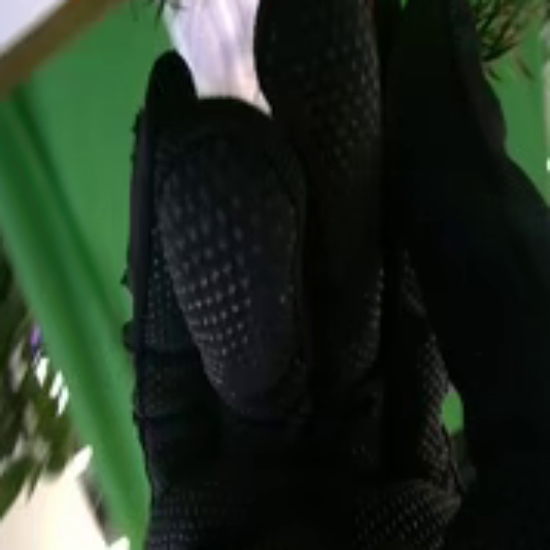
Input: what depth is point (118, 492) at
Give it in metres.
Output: I'd say 1.36 meters.
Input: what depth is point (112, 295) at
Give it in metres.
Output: I'd say 1.33 meters.
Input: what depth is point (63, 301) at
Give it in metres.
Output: I'd say 1.30 meters.
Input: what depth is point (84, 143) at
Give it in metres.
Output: I'd say 1.25 meters.
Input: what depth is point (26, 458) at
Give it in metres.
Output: I'd say 1.94 meters.
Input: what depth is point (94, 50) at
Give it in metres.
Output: I'd say 1.19 meters.
